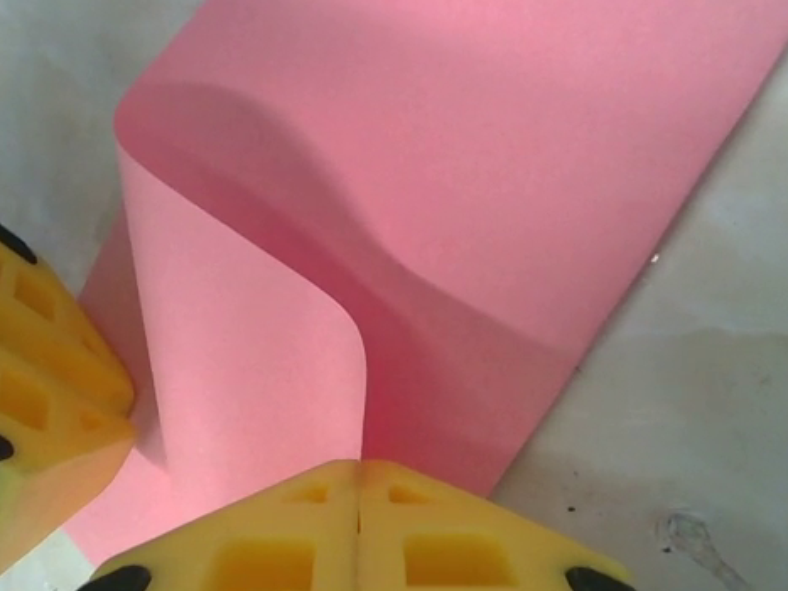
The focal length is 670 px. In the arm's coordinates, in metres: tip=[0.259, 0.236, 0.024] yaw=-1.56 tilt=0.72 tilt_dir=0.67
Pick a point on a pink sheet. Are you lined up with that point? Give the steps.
Pink sheet: at (471, 58)
Spot straight below the gripper: (406, 471)
Gap right in the picture ≈ 0.014 m
Gap up in the picture ≈ 0.065 m
Picture right, in the arm's axes = (cos(yaw), sin(yaw)) = (cos(-1.56), sin(-1.56)) = (0.011, -1.000)
Picture up, in the arm's axes = (-sin(yaw), cos(yaw)) = (1.000, 0.011)
Move = gap right * picture right + gap up * picture up = 0.014 * (0.011, -1.000) + 0.065 * (1.000, 0.011) = (0.065, -0.013) m
Goal = tip + move = (0.259, 0.236) + (0.065, -0.013) = (0.324, 0.223) m
Length of the move = sqrt(0.065^2 + (-0.013)^2) = 0.066 m
Lined up (within 0.02 m)? 0.066 >= 0.02, so no
